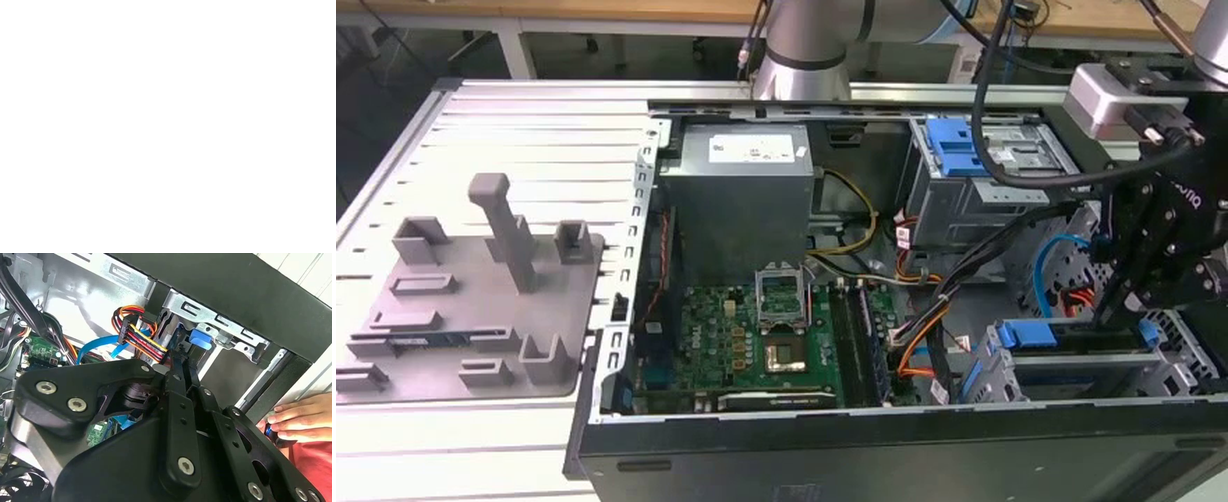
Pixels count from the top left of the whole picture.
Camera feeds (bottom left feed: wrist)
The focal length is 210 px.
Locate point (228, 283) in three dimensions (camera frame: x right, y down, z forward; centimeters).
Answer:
(3.7, -5.5, 12.1)

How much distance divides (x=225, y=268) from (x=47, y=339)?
0.639 ft

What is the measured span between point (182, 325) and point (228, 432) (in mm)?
96

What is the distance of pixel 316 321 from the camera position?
0.449 ft

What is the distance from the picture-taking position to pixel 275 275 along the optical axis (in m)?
0.12

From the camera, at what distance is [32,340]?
0.29 m

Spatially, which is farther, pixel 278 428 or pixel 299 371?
pixel 278 428

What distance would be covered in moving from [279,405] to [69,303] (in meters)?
0.42

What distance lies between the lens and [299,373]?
15.7 cm

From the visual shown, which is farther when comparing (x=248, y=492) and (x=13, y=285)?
(x=13, y=285)

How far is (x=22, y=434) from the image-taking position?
0.07 m

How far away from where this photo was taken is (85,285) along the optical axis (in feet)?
0.89

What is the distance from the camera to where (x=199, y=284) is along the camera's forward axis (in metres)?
0.12

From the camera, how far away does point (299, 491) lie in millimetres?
77

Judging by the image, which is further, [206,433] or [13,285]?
[13,285]

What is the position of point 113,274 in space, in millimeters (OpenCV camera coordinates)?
(-30, -58, 116)

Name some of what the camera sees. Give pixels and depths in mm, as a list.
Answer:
- drive cage (228, 326): 139 mm
- disk (199, 338): 150 mm

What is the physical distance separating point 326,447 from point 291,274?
19.40 inches
